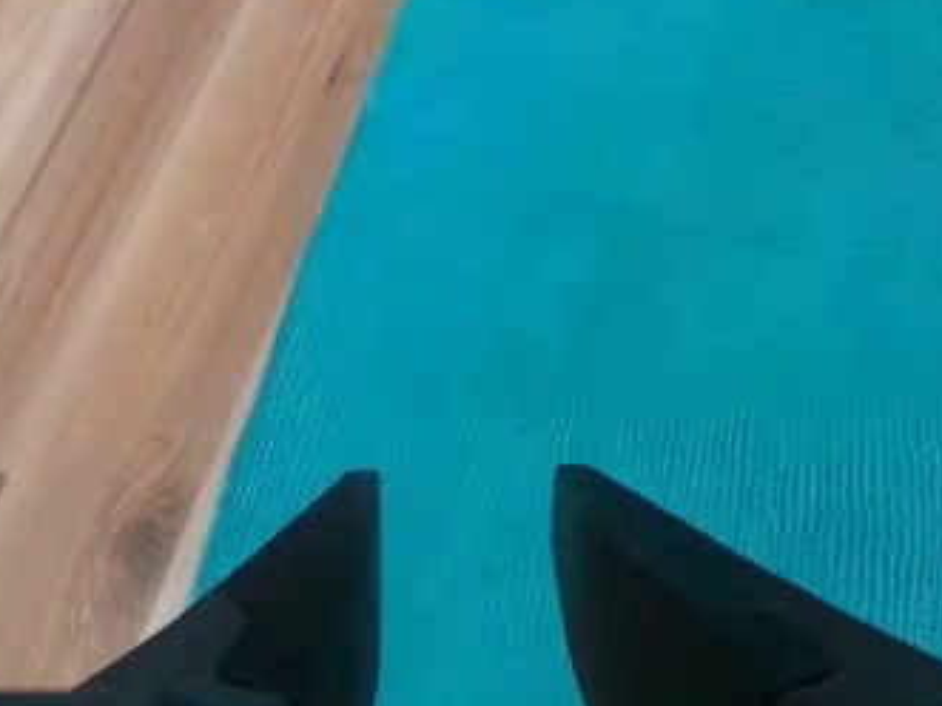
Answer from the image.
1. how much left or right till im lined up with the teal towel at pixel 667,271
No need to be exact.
5 cm right
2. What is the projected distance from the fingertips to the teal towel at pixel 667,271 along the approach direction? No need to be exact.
10 cm
